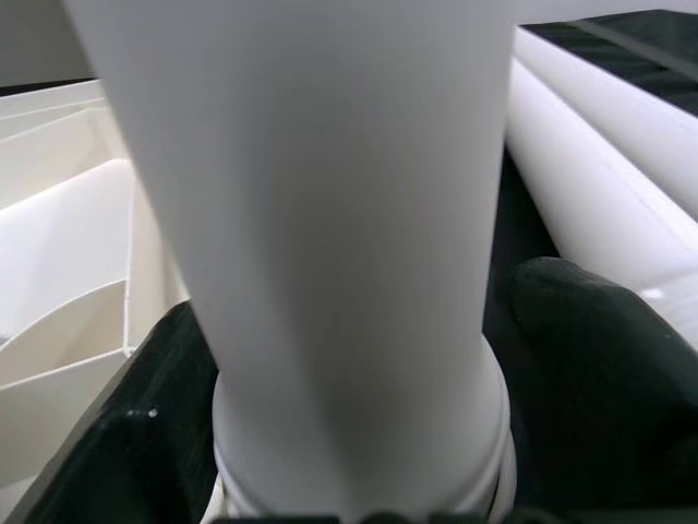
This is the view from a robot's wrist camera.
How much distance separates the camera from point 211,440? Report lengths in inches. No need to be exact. ~3 in
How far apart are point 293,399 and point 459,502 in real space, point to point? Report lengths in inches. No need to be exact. ~1 in
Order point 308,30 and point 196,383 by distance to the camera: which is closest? point 308,30
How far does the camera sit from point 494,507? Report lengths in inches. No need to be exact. ~3 in
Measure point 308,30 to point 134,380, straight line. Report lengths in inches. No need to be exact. ~2 in
